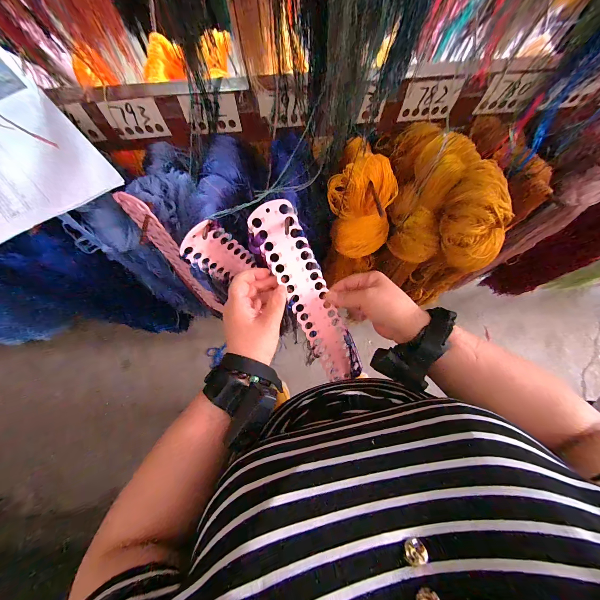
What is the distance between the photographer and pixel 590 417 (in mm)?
265

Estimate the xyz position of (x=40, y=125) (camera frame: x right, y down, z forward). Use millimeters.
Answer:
(-315, -212, 314)

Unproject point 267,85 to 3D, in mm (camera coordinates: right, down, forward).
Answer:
(-42, -282, 341)

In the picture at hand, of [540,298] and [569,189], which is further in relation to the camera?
[540,298]

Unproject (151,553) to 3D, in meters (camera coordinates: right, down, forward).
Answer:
(-0.129, 0.220, 0.224)

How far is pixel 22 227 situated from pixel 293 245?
30.1 cm

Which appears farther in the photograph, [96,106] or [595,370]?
[595,370]

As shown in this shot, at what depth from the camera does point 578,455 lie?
0.255 m

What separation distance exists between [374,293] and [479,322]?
174.1 cm

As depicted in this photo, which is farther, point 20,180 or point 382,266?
point 382,266

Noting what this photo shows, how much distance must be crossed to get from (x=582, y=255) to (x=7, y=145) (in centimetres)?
99.6

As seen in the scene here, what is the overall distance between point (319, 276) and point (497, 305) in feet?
5.523

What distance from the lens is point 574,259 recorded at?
0.578 m

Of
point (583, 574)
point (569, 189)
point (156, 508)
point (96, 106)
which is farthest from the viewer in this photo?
point (569, 189)

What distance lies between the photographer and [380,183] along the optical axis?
0.341 m

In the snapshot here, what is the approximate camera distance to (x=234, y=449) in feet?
0.869

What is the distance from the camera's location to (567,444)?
10.27 inches

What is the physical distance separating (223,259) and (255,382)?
0.176 metres

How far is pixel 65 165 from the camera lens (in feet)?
1.008

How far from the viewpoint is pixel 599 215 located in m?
0.489

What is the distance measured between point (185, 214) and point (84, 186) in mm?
113

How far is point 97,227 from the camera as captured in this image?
38.9cm

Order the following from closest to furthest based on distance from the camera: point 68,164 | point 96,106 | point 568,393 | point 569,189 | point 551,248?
point 568,393, point 68,164, point 96,106, point 569,189, point 551,248
